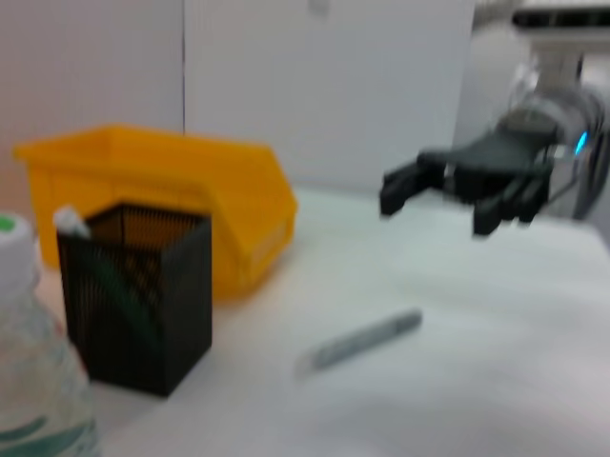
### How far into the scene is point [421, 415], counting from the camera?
37.9 cm

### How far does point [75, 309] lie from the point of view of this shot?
36.9 cm

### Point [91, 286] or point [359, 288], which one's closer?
point [91, 286]

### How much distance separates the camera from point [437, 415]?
38.1 cm

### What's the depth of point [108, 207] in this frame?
40.6 cm

